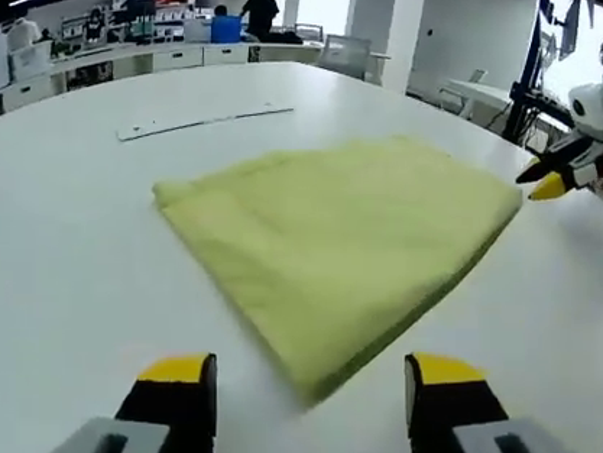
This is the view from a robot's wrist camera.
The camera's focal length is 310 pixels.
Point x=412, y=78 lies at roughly 442 cm from the camera.
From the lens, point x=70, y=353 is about 13 cm away.
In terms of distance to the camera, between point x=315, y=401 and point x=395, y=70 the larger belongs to point x=395, y=70.
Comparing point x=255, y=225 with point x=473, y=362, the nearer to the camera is point x=473, y=362.
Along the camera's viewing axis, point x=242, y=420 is 12 cm out.
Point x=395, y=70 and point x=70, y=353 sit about 469 cm from each other.
